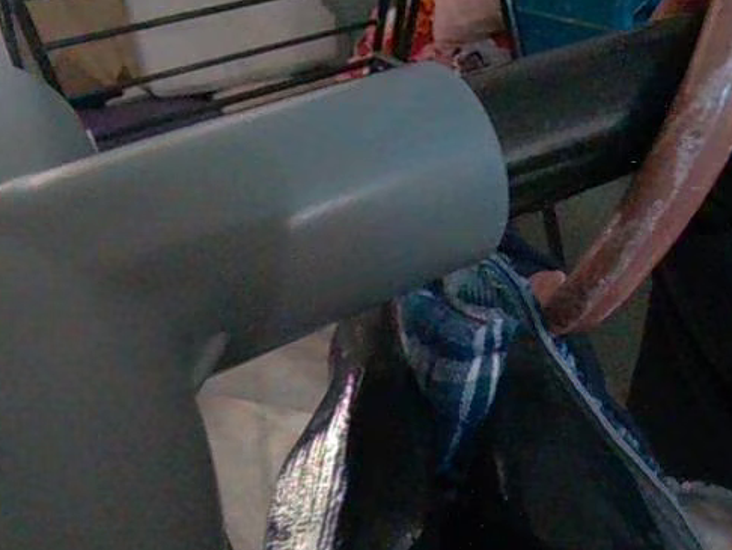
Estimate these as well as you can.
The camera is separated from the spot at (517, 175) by 0.064 meters.
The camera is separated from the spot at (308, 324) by 0.059 meters.
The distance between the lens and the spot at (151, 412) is 0.053 meters.
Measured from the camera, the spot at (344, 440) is 0.063 meters away.
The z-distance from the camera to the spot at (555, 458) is 0.059 meters.
